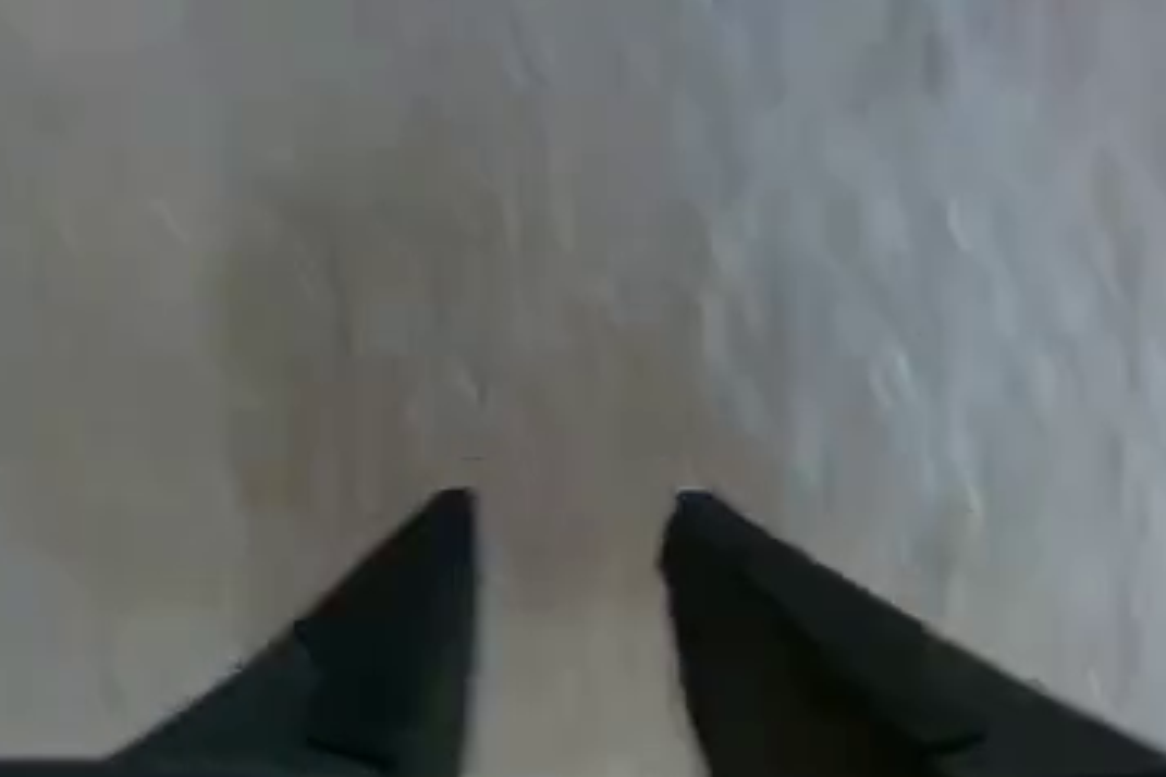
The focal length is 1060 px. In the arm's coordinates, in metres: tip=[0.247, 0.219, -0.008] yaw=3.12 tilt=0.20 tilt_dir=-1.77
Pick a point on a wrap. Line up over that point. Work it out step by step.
Wrap: at (929, 174)
Where the gripper would land: (605, 549)
Error right in the image ≈ 0.032 m
Error up in the image ≈ 0.039 m
Image right, in the arm's axes = (cos(yaw), sin(yaw)) = (cos(3.12), sin(3.12)) = (-1.000, 0.022)
Image up, in the arm's axes = (-sin(yaw), cos(yaw)) = (-0.022, -1.000)
Move = error right · image right + error up · image up = 0.032 · (-1.000, 0.022) + 0.039 · (-0.022, -1.000) = (-0.033, -0.038) m
New position = tip + move = (0.247, 0.219) + (-0.033, -0.038) = (0.214, 0.181) m
Length of the move = √((-0.033)² + (-0.038)²) = 0.050 m
Lined up to begin with (within 0.02 m)? 0.050 ≥ 0.02, so no
